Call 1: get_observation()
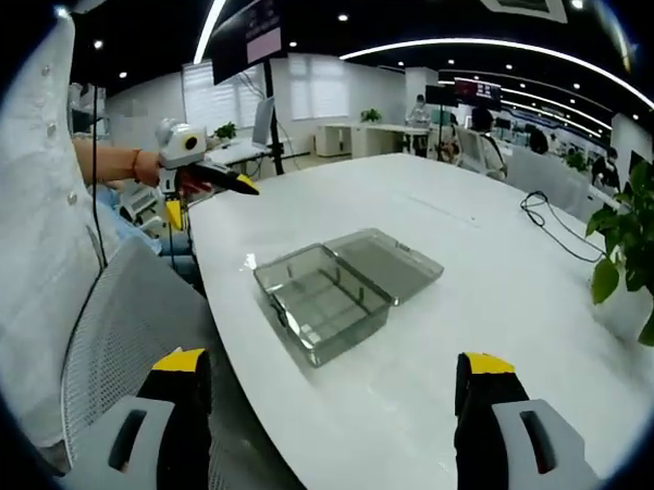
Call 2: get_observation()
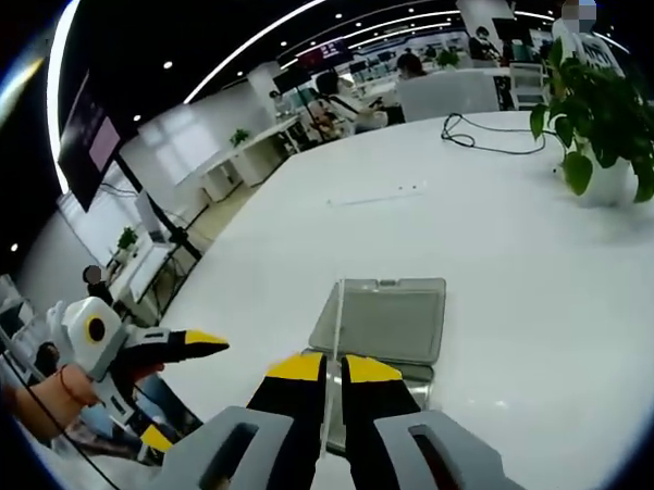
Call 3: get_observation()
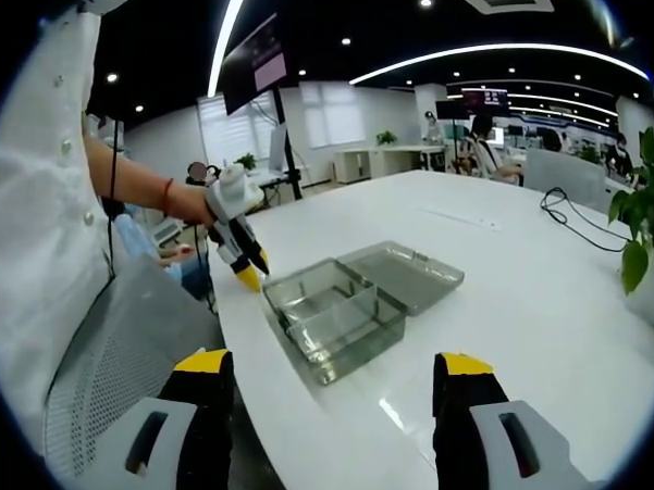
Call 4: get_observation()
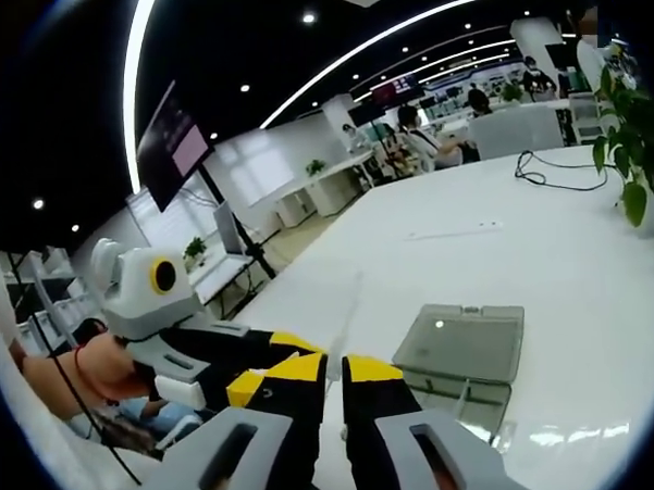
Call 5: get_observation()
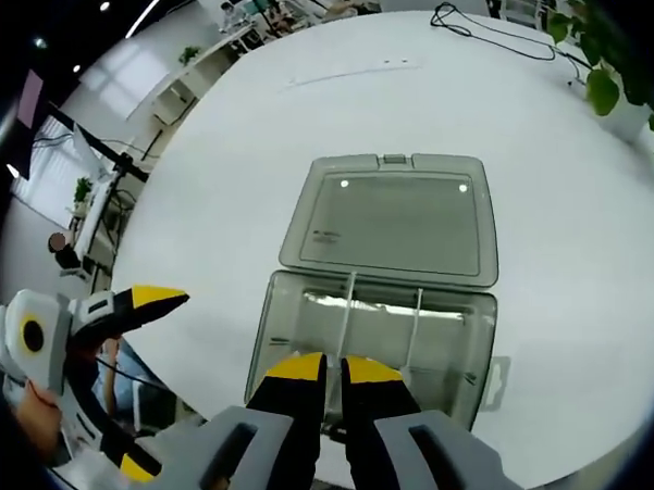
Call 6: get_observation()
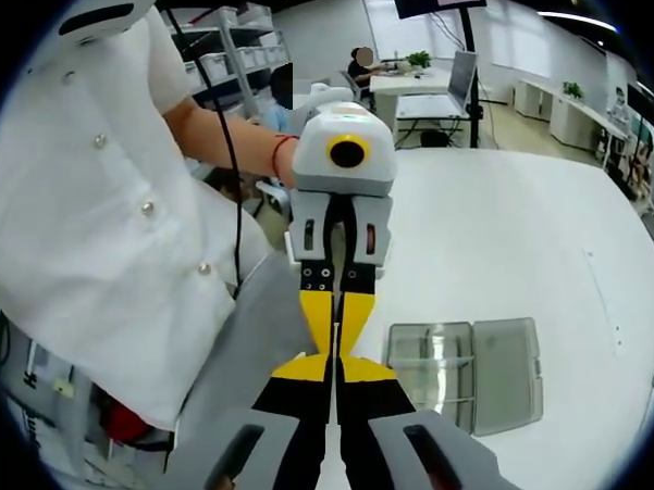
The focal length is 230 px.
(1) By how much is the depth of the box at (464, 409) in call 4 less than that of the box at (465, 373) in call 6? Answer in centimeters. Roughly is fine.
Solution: 6 centimetres
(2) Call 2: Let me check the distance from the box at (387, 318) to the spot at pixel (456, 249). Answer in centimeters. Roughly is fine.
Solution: 16 centimetres
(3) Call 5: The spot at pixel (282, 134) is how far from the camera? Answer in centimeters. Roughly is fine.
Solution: 32 centimetres
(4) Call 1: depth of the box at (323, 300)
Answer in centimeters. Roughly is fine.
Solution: 32 centimetres
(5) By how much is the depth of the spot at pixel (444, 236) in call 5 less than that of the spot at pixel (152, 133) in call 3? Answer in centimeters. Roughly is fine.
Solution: 337 centimetres
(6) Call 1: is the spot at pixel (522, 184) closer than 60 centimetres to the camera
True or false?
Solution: False
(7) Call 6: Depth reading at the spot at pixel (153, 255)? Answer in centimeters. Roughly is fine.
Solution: 15 centimetres
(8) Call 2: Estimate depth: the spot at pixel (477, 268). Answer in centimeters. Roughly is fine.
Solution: 28 centimetres
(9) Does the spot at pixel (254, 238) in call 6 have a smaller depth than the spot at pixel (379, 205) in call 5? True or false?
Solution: False
